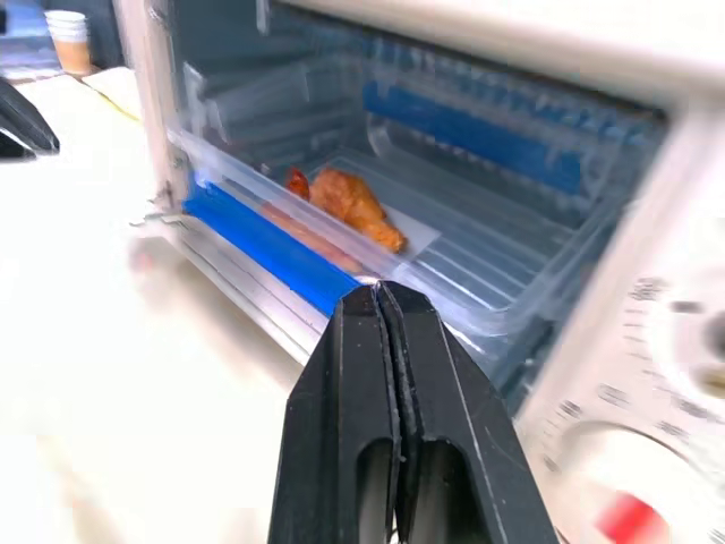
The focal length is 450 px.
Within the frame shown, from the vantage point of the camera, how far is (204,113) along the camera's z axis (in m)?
0.260

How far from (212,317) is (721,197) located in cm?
23.8

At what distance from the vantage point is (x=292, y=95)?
30.4cm

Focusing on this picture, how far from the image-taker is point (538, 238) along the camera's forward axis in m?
0.295

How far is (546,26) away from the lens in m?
0.113

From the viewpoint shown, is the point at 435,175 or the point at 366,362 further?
the point at 435,175

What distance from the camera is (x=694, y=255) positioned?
0.094 m

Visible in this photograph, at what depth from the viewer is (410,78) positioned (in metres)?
0.338

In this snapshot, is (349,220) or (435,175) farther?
(435,175)

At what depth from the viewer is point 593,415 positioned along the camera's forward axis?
0.125 m

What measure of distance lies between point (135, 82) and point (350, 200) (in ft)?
0.441

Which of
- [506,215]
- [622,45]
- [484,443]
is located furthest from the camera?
[506,215]

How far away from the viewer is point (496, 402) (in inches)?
2.53

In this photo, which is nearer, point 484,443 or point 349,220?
point 484,443

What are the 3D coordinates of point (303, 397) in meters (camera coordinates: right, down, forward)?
(-0.008, 0.018, 0.065)

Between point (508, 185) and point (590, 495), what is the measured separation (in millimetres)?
245

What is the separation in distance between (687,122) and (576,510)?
109mm

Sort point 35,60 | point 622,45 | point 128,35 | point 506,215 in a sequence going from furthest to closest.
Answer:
point 35,60
point 506,215
point 128,35
point 622,45

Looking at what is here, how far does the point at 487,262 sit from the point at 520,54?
0.550 ft

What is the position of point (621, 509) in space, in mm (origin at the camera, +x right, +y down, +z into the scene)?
(70, 63, 116)

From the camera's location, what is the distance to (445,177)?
34.8 centimetres

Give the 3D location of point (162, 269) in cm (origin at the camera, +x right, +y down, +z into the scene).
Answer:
(-12.7, -0.1, 29.1)

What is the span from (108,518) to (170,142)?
0.628ft
